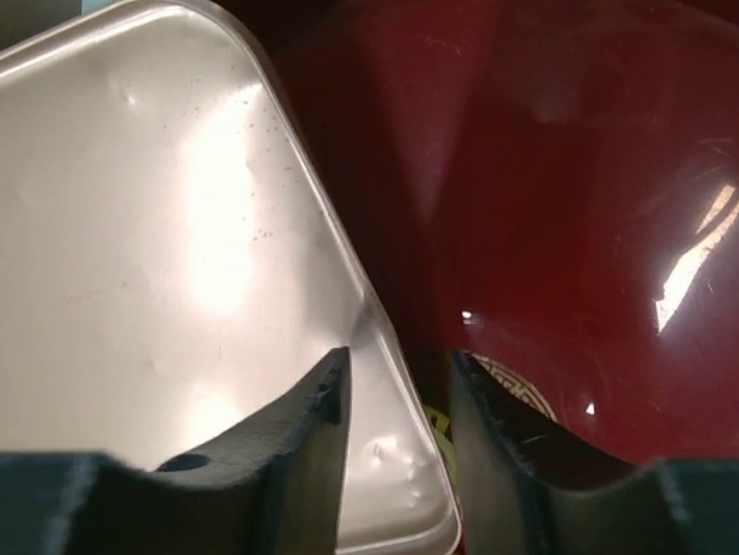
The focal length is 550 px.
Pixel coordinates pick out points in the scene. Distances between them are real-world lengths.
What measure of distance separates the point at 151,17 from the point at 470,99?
78 mm

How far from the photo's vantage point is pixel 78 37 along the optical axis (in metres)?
0.131

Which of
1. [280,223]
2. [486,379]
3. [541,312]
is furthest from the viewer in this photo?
[541,312]

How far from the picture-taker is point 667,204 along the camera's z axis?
0.137 metres

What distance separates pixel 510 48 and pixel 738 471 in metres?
0.126

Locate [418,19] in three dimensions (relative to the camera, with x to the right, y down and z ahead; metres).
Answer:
(0.013, -0.066, 0.143)

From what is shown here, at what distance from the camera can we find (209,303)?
15.5 cm

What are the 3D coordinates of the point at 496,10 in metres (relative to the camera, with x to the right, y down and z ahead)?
(0.031, -0.066, 0.135)

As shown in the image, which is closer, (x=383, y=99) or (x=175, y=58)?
(x=175, y=58)

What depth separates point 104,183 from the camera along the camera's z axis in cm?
14.6

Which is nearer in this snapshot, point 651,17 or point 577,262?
point 651,17

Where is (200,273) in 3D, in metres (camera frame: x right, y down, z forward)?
(-0.045, -0.001, 0.151)

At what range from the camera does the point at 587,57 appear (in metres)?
0.132

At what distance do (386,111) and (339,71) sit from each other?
1.7 centimetres

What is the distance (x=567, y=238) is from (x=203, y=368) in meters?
0.112

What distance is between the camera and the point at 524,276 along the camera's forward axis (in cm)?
15.7

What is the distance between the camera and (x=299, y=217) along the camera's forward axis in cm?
13.6

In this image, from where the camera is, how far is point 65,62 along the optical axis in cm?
13.5

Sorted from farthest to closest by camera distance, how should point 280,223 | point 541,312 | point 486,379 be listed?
point 541,312, point 280,223, point 486,379

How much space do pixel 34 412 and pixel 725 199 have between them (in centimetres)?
21.1

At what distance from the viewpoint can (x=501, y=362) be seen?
0.555ft

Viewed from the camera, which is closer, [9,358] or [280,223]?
[280,223]

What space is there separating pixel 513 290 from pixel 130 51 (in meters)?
0.116
